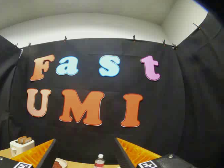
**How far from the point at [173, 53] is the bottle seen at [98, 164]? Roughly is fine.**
134 centimeters

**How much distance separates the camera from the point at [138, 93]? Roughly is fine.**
85 centimeters

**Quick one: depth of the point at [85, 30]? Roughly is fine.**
143 centimeters

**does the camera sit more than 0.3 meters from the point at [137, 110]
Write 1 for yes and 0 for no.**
1

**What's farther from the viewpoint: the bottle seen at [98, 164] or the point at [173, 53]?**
the point at [173, 53]

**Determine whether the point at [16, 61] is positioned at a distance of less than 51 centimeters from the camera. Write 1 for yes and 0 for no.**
0

